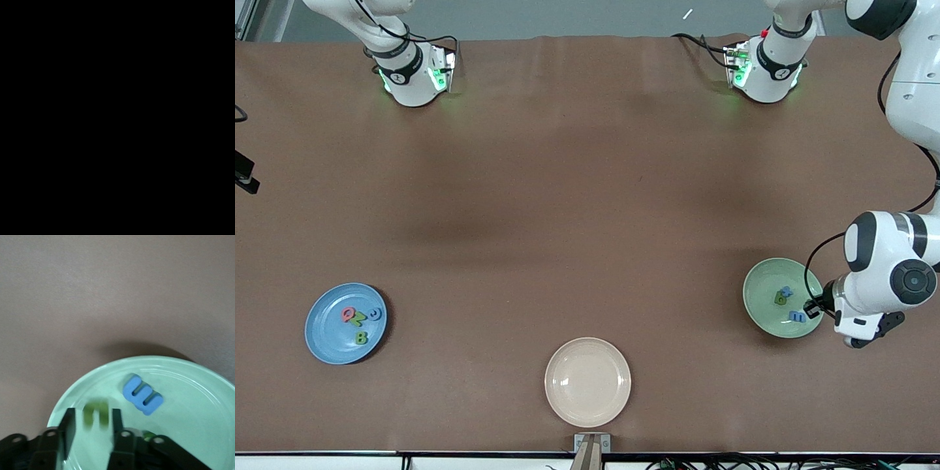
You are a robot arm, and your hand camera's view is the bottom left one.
How wide is the blue letter at x=142, y=394, for grasping purposes (centimeters)? Answer: 2.3 centimetres
how long is the blue letter at x=142, y=394 actually, not in the image
In centimeters, please. Answer: 3.7 centimetres
Guess how far the blue letter at x=142, y=394 is from the lens. In centimeters, please. Answer: 17.8 centimetres
